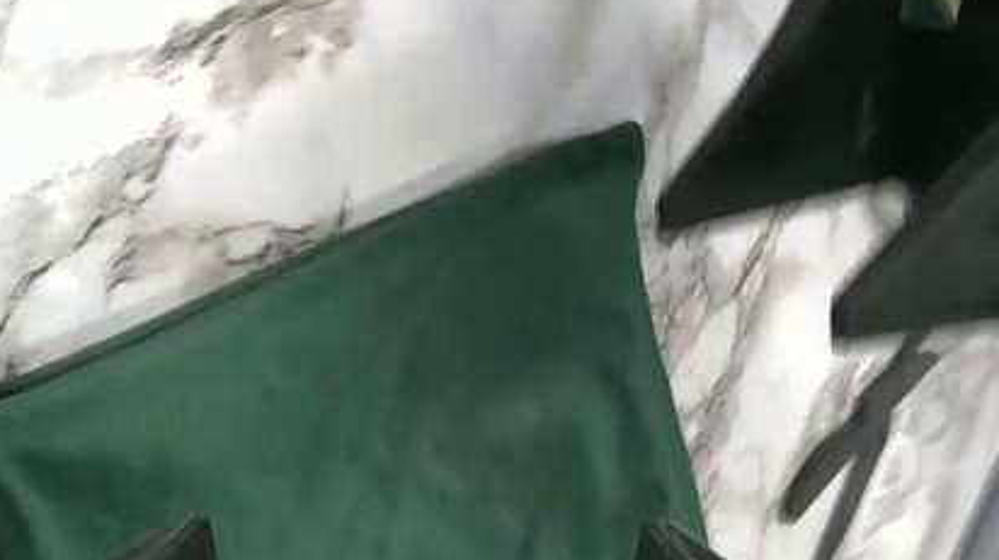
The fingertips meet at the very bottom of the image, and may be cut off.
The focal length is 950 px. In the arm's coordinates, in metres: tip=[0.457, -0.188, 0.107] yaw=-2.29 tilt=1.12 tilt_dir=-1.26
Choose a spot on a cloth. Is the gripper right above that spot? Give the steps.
Cloth: at (415, 423)
Spot straight below the gripper: (146, 511)
Gap right in the image: about 0.079 m
Gap up in the image: about 0.020 m
Image right, in the arm's axes = (cos(yaw), sin(yaw)) = (cos(-2.29), sin(-2.29)) = (-0.659, -0.752)
Image up, in the arm's axes = (-sin(yaw), cos(yaw)) = (0.752, -0.659)
Move = gap right * image right + gap up * image up = 0.079 * (-0.659, -0.752) + 0.020 * (0.752, -0.659) = (-0.037, -0.073) m
Target = tip + move = (0.457, -0.188) + (-0.037, -0.073) = (0.420, -0.261) m
Length of the move = sqrt((-0.037)^2 + (-0.073)^2) = 0.082 m
Lined up (within 0.02 m)? 0.082 >= 0.02, so no
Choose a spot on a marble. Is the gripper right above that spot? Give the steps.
Marble: at (27, 86)
Spot straight below the gripper: (146, 511)
Gap right in the image: about -0.027 m
Gap up in the image: about 0.087 m
Image right, in the arm's axes = (cos(yaw), sin(yaw)) = (cos(-2.29), sin(-2.29)) = (-0.659, -0.752)
Image up, in the arm's axes = (-sin(yaw), cos(yaw)) = (0.752, -0.659)
Move = gap right * image right + gap up * image up = -0.027 * (-0.659, -0.752) + 0.087 * (0.752, -0.659) = (0.083, -0.037) m
Target = tip + move = (0.457, -0.188) + (0.083, -0.037) = (0.540, -0.225) m
Length of the move = sqrt(0.083^2 + (-0.037)^2) = 0.091 m
Lined up (within 0.02 m)? 0.091 >= 0.02, so no
